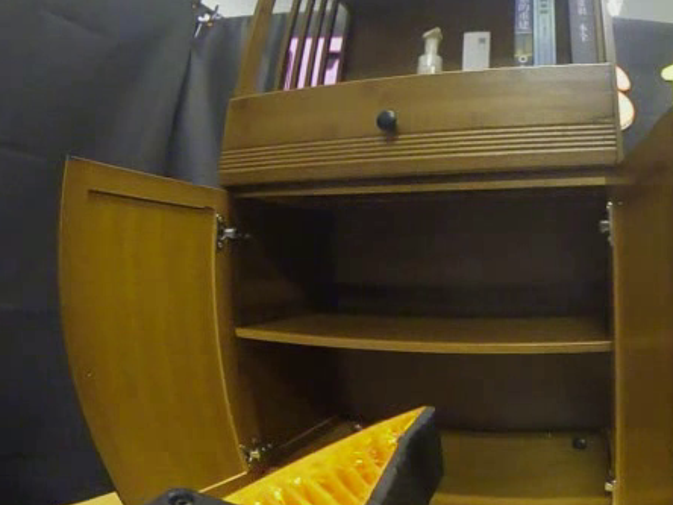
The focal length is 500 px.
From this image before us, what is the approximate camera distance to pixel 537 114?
0.513 m

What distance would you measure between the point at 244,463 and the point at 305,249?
44.3 centimetres

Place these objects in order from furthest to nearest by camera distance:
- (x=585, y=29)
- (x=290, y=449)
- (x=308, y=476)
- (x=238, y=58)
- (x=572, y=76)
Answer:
(x=238, y=58) → (x=290, y=449) → (x=585, y=29) → (x=572, y=76) → (x=308, y=476)

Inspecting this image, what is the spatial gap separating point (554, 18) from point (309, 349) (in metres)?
0.795

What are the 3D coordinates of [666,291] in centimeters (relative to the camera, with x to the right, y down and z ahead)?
(21.1, 3.4, 26.4)

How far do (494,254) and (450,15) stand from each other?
0.566 metres

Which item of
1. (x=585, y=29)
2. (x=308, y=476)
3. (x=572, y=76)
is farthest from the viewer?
(x=585, y=29)

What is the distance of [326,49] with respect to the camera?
0.962 meters

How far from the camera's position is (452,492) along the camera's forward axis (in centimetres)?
66.1

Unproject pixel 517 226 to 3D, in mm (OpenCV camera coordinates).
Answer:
(339, -54, 868)

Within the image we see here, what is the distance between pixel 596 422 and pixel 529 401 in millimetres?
147

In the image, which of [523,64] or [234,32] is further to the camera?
[234,32]

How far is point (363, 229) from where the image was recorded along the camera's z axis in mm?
992

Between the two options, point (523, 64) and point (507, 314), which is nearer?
point (523, 64)

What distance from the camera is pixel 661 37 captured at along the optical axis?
3.773 ft

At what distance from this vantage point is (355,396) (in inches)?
40.39

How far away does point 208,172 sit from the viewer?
4.479ft

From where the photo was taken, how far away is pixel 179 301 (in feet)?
2.112

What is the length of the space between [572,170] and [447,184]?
148 mm

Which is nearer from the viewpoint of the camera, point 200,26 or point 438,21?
point 438,21

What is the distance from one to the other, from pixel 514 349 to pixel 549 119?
0.314m

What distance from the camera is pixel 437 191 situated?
0.580 meters

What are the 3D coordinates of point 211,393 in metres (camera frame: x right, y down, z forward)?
(-0.200, 0.224, 0.676)
